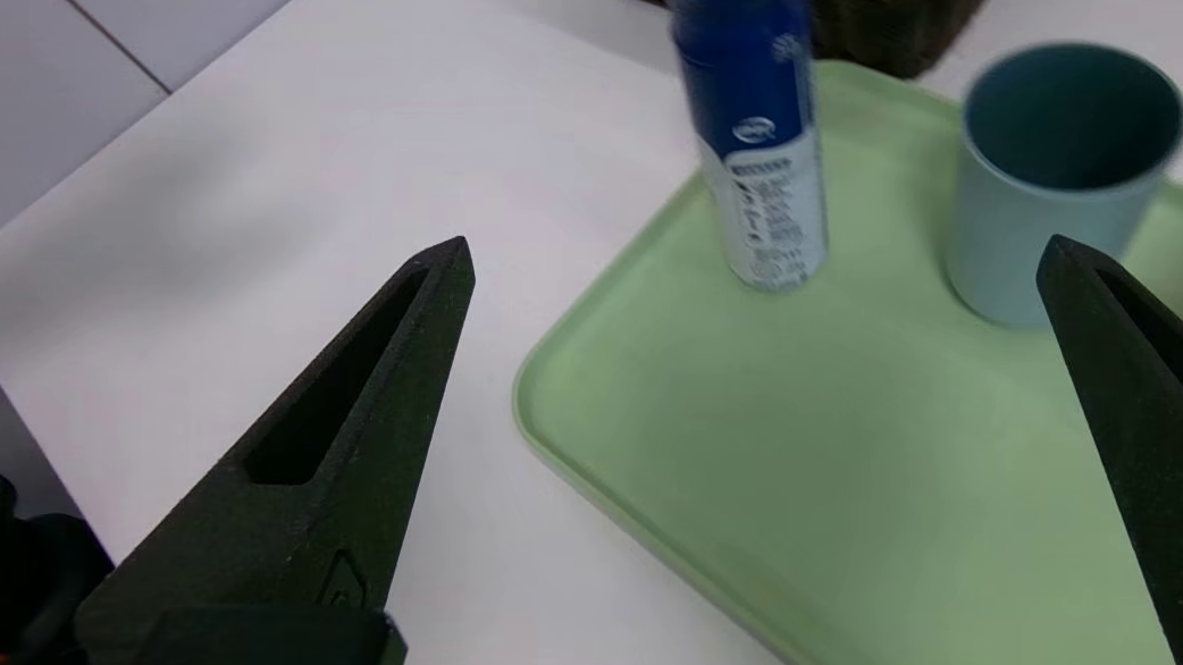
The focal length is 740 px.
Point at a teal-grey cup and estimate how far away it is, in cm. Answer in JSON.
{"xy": [1074, 112], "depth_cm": 28.2}
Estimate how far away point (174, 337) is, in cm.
42.6
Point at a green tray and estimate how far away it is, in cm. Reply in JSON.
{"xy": [822, 436], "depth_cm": 31.7}
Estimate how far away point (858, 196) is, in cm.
37.8
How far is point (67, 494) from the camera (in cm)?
40.1
